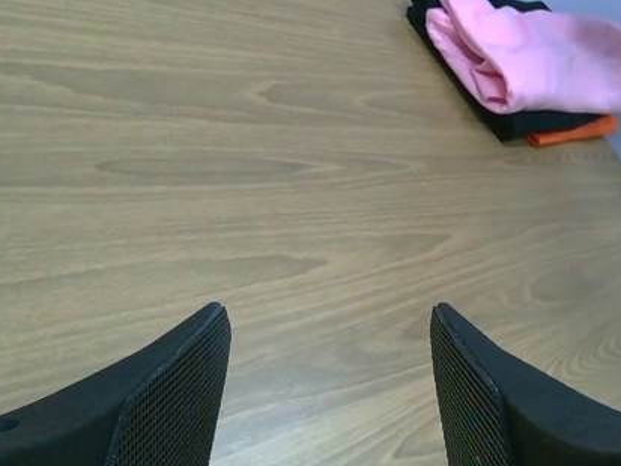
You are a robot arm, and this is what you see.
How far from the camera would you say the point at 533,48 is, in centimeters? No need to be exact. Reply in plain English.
The point at 533,48 lies at roughly 64 cm from the camera.
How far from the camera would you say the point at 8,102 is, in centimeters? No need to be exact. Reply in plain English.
The point at 8,102 lies at roughly 34 cm from the camera.
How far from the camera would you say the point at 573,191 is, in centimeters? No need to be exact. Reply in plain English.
The point at 573,191 lies at roughly 65 cm from the camera.
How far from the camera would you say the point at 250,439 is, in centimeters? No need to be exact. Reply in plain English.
The point at 250,439 lies at roughly 30 cm from the camera.
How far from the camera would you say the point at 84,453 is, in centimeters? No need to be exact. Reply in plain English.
The point at 84,453 lies at roughly 7 cm from the camera.
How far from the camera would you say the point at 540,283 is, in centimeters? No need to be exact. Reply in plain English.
The point at 540,283 lies at roughly 51 cm from the camera.
